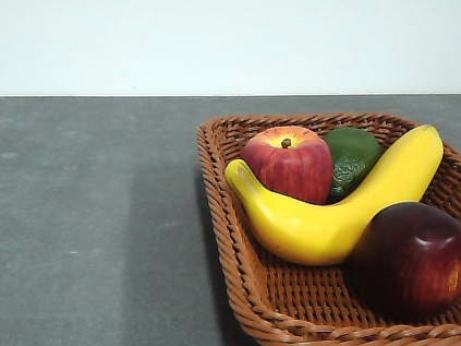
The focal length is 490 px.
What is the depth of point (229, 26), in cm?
65.1
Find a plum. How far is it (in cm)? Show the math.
Position in the image: (411, 259)
Edge pixels: (381, 313), (444, 212)
Apparent size = sqrt((444 - 381)**2 + (313 - 212)**2) = 119 px
Real size ~ 6.6 cm
Depth = focal length * real size / apparent size = 490 * 6.6 / 119 = 27.2 cm
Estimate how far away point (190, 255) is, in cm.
36.4
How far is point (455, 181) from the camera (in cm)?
35.7
